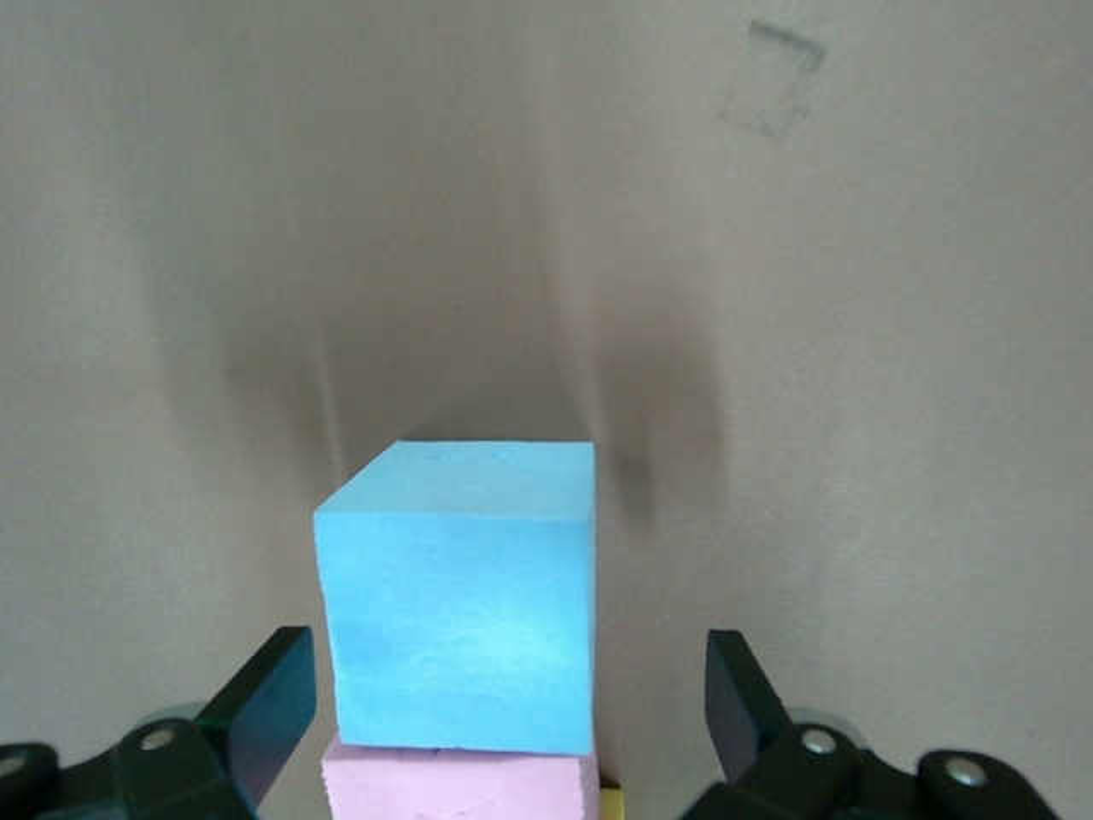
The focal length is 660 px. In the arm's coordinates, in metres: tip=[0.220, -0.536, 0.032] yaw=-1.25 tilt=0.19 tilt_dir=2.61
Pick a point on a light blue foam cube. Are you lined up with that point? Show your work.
Light blue foam cube: at (461, 615)
Where the gripper would land: (510, 667)
Offset right in the picture ≈ -0.006 m
Offset up in the picture ≈ 0.023 m
Picture right, in the arm's axes = (cos(yaw), sin(yaw)) = (cos(-1.25), sin(-1.25)) = (0.315, -0.949)
Picture up, in the arm's axes = (-sin(yaw), cos(yaw)) = (0.949, 0.315)
Move = offset right × picture right + offset up × picture up = -0.006 × (0.315, -0.949) + 0.023 × (0.949, 0.315) = (0.020, 0.013) m
Target = tip + move = (0.220, -0.536) + (0.020, 0.013) = (0.240, -0.523) m
Distance to move = √(0.020² + 0.013²) = 0.024 m
Lined up (within 0.02 m)? 0.024 ≥ 0.02, so no
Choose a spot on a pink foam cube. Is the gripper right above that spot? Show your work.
Pink foam cube: at (461, 791)
Where the gripper would land: (510, 667)
Offset right in the picture ≈ -0.009 m
Offset up in the picture ≈ -0.023 m
Picture right, in the arm's axes = (cos(yaw), sin(yaw)) = (cos(-1.25), sin(-1.25)) = (0.315, -0.949)
Picture up, in the arm's axes = (-sin(yaw), cos(yaw)) = (0.949, 0.315)
Move = offset right × picture right + offset up × picture up = -0.009 × (0.315, -0.949) + (-0.023) × (0.949, 0.315) = (-0.025, 0.001) m
Target = tip + move = (0.220, -0.536) + (-0.025, 0.001) = (0.195, -0.535) m
Distance to move = √((-0.025)² + 0.001²) = 0.025 m
Lined up (within 0.02 m)? 0.025 ≥ 0.02, so no
